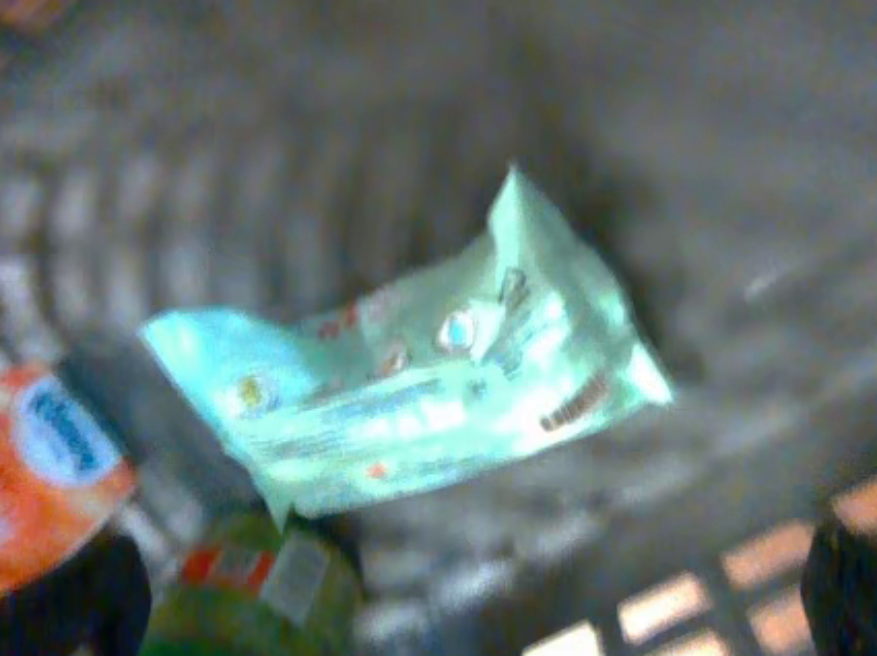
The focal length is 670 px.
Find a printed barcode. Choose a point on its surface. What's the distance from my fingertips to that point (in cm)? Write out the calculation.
Where the fingertips would meet: pixel (475, 566), depth ~ 9.5 cm
Printed barcode: pixel (287, 595), depth ~ 18.8 cm
Ahead = object depth - fingertip depth = 18.8 - 9.5 = 9.3 cm
Right of the fingertips ~ -5.4 cm
Down from the fingertips ~ 4.1 cm
Distance = sqrt(ahead**2 + right**2 + down**2) = sqrt(9.3**2 + (-5.4)**2 + 4.1**2) = 11.5 cm
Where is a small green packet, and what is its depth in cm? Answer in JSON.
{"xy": [475, 366], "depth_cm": 17.5}
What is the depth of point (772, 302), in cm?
19.0
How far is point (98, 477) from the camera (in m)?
0.207
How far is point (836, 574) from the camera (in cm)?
8.5
